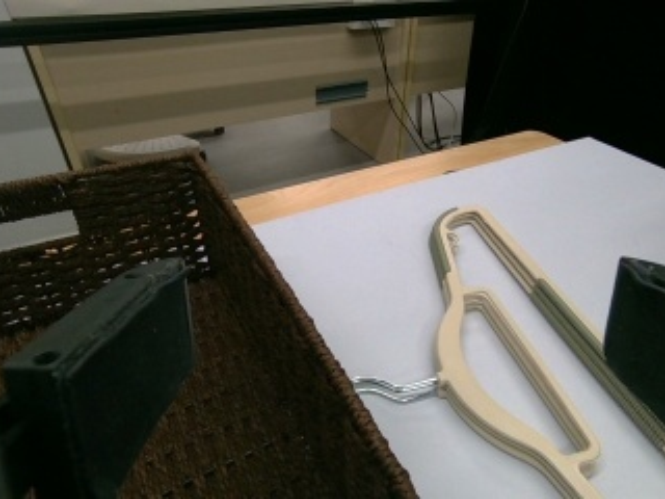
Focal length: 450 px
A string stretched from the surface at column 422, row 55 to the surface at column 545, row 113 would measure 0.52 meters.
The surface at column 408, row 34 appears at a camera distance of 1.62 meters.
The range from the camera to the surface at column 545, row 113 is 1.44 meters.
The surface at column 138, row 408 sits 0.07 meters from the camera.
